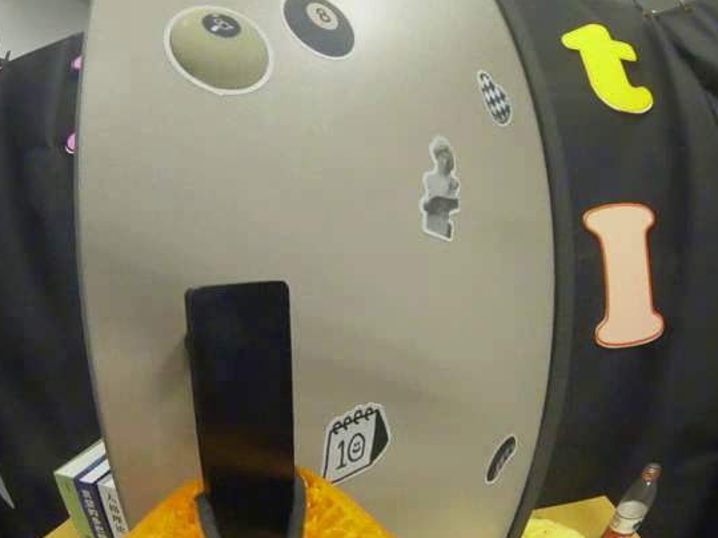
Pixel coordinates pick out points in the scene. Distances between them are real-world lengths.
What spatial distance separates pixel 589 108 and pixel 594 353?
0.53 m

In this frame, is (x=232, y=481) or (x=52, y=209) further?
(x=52, y=209)

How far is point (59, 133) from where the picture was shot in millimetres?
683

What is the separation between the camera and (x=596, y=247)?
71.5cm

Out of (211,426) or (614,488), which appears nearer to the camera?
(211,426)

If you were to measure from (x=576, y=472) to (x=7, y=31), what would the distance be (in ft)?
6.77

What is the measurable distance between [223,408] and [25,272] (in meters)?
0.82

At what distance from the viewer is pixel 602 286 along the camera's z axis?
0.71m

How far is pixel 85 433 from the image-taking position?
0.65 m

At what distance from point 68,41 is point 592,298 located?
1244 mm

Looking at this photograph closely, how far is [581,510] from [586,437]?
165 millimetres

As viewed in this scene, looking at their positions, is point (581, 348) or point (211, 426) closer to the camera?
point (211, 426)

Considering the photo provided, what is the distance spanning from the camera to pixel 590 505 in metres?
0.64

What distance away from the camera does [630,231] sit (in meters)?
0.71

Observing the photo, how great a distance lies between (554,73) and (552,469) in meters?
0.87

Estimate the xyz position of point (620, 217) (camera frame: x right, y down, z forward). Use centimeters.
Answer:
(49.6, -11.8, 71.1)

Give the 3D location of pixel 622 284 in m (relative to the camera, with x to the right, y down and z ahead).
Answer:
(0.496, 0.020, 0.707)

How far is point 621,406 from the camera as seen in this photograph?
69.9 cm

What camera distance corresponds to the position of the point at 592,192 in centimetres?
72.0

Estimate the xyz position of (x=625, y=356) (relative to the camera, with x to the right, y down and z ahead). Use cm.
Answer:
(51.6, 17.0, 70.3)

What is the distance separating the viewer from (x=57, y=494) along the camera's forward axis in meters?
0.63
